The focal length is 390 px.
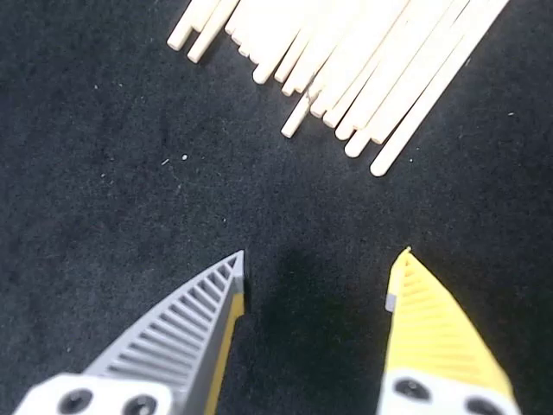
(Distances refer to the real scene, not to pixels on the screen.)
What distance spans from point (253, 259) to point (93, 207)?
67mm

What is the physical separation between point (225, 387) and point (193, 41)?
13.4cm

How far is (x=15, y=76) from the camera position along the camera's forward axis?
16.9cm

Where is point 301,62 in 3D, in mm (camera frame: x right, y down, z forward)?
(13, -53, 151)

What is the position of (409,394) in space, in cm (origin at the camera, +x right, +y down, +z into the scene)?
(2.7, 3.7, 7.6)

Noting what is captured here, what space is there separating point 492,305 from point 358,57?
100mm

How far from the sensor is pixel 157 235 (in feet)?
0.495

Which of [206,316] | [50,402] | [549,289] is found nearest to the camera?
[50,402]

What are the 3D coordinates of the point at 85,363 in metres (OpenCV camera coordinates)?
(-0.067, 0.060, 0.146)

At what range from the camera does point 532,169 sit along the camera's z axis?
140mm

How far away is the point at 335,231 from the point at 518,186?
66mm

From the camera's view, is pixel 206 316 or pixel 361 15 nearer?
pixel 206 316

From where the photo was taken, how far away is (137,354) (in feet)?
0.285

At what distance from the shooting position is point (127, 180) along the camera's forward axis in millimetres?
156

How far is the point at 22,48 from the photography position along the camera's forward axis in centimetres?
17.1

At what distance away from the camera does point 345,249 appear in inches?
5.61

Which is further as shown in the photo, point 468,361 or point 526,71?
point 526,71

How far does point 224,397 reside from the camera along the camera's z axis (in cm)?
13.9

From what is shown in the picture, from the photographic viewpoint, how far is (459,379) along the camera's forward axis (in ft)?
0.260

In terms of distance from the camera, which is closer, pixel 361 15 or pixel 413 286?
pixel 413 286

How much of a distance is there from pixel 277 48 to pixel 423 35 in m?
0.054

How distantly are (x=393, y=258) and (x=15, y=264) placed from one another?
145 mm

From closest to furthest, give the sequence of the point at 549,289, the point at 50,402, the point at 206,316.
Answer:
the point at 50,402, the point at 206,316, the point at 549,289
